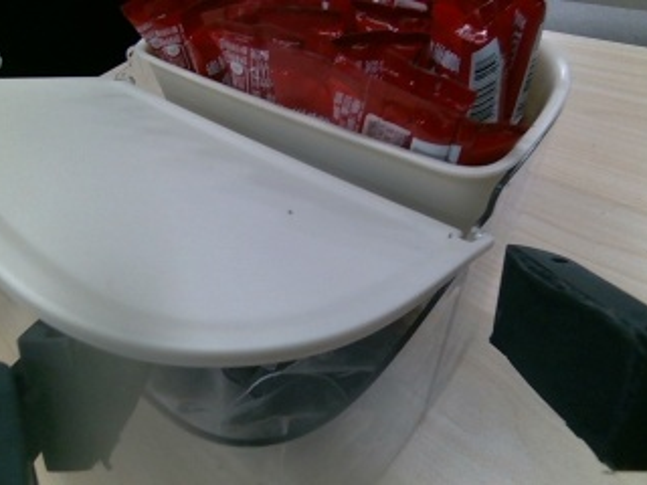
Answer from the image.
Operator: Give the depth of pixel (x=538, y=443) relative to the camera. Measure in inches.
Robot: 7.5 inches
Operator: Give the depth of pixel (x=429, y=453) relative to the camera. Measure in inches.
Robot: 7.5 inches
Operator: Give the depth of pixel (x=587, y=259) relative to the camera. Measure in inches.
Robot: 9.8 inches
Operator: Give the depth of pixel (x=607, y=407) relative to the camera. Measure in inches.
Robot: 2.9 inches
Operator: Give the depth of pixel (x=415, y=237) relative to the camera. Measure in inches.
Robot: 4.2 inches
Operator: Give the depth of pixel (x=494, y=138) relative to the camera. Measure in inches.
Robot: 4.3 inches
